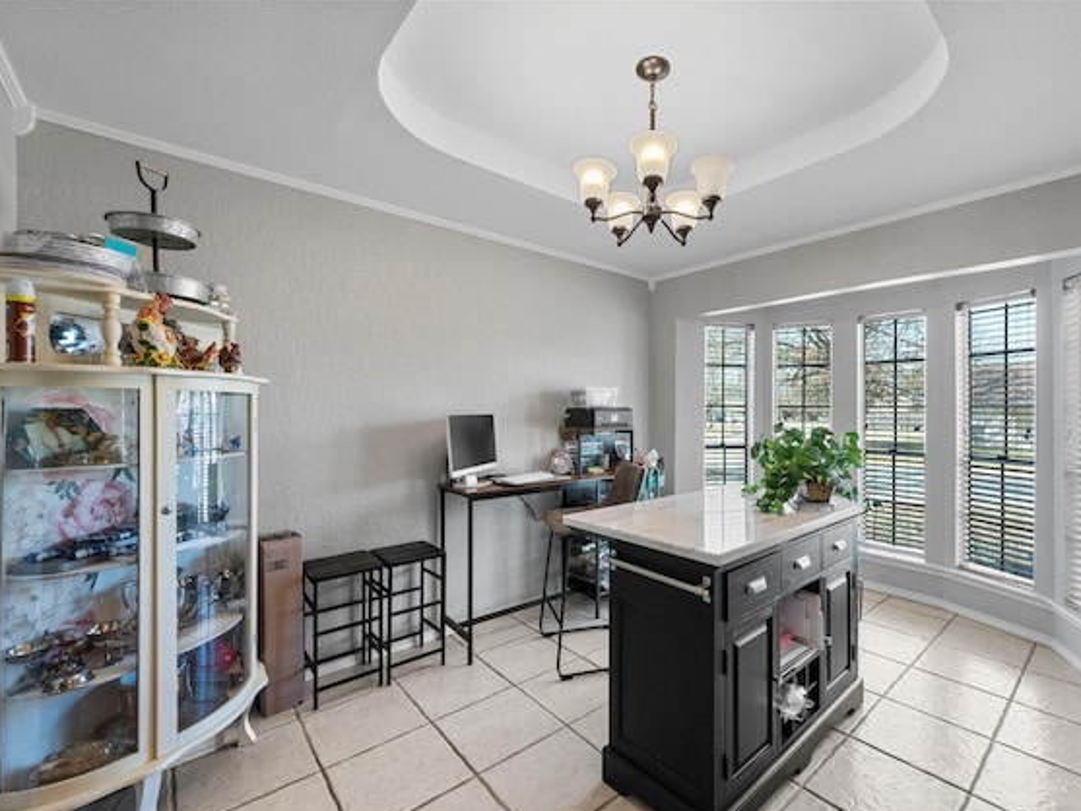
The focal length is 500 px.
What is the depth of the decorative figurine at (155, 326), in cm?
175.9
